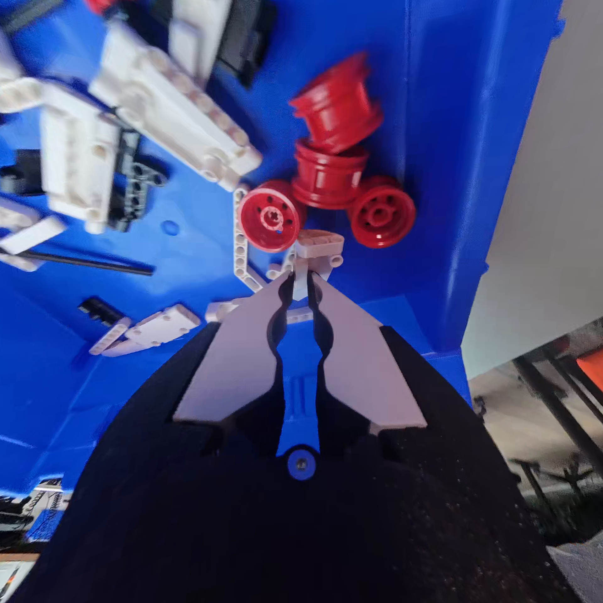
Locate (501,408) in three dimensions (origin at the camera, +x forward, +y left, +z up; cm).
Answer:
(191.5, -151.5, -80.9)

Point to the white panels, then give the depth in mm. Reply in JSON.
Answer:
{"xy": [156, 107], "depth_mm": 96}

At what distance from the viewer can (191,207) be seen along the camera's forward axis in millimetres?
137

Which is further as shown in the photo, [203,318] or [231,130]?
[203,318]

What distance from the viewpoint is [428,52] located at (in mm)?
87

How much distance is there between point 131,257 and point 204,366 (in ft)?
0.394

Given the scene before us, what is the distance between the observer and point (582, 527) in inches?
103.73

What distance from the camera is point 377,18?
8.9 cm

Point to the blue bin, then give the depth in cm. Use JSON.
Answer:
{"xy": [434, 163], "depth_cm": 10.0}

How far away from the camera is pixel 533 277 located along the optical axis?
0.592 feet

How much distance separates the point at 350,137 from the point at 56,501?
14.551ft

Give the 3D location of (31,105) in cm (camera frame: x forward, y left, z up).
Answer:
(9.9, 10.5, 7.7)

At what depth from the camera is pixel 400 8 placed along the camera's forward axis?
0.088m

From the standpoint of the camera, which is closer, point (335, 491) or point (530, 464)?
point (335, 491)

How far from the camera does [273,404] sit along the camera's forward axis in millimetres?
71

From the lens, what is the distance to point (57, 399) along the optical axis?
0.618 feet

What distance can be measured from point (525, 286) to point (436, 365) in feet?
0.346

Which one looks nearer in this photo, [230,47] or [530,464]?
[230,47]

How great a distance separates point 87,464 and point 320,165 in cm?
11.3
